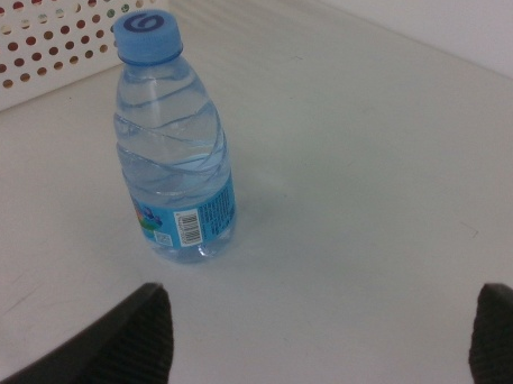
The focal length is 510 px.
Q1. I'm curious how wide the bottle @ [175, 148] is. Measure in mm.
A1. 60

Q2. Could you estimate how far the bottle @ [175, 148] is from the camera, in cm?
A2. 28.2

